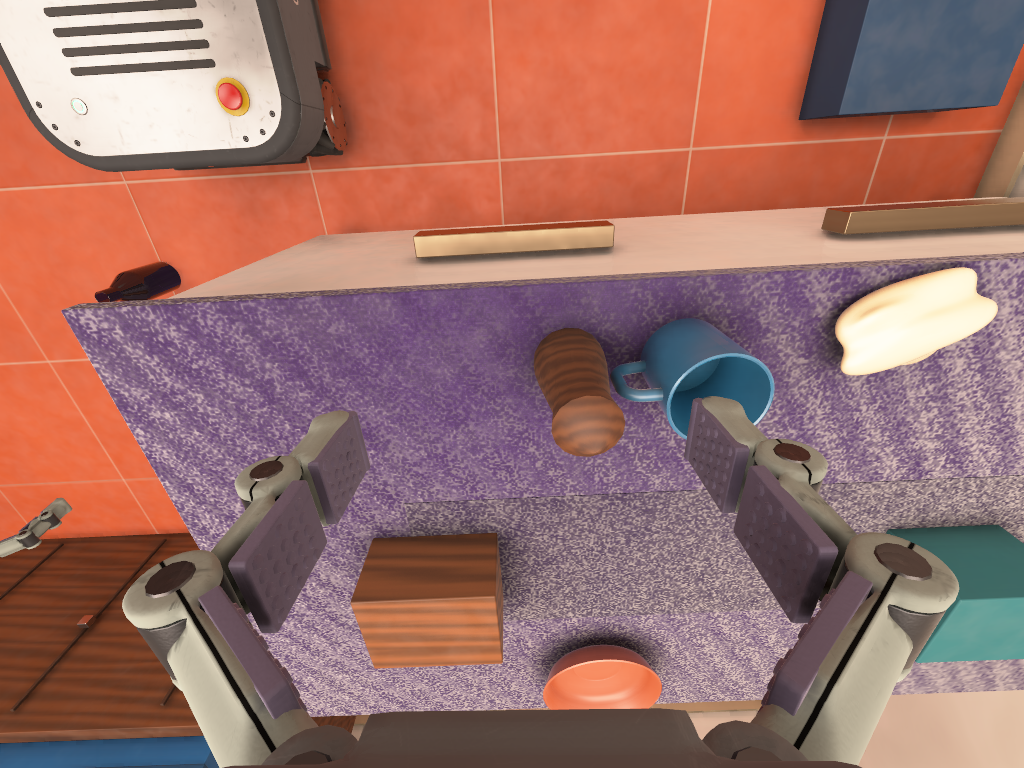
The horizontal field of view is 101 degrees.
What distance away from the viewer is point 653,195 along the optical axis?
91.8 centimetres

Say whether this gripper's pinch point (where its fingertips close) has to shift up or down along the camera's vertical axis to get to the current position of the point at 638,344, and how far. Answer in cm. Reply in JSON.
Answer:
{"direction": "up", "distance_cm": 5.5}

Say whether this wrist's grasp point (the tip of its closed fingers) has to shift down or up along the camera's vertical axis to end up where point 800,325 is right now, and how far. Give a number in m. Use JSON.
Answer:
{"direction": "up", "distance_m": 0.073}

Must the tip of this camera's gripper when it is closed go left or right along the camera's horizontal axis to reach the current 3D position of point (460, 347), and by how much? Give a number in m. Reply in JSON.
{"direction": "left", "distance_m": 0.055}

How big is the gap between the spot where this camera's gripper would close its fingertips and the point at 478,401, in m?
0.309

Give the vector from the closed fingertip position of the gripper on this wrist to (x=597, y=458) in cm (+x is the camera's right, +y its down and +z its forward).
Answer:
(9.4, 7.0, 34.4)

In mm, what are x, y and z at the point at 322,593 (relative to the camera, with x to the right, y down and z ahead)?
(-267, 295, 592)

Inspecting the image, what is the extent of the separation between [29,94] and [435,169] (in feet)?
2.008

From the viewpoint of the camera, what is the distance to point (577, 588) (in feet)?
1.936

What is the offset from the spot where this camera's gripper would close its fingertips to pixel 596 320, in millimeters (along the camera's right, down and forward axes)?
(77, -77, 265)

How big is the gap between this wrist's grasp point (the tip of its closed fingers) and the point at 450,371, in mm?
298

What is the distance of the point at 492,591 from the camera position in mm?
462

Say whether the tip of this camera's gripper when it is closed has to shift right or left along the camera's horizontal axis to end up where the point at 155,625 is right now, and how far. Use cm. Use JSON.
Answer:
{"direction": "left", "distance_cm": 6.6}

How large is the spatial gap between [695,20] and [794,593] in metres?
1.034

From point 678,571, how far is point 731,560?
0.071 m

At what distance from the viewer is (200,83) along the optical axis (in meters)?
0.614

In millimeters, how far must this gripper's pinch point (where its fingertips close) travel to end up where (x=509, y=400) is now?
306

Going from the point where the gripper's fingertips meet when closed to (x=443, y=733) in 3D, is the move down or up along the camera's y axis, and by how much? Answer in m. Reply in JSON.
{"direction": "down", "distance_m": 0.023}

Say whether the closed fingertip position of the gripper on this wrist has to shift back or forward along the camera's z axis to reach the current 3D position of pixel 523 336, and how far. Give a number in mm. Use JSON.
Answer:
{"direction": "forward", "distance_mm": 272}

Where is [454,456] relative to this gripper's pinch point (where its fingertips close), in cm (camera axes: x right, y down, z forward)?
(-7.0, 6.7, 34.0)
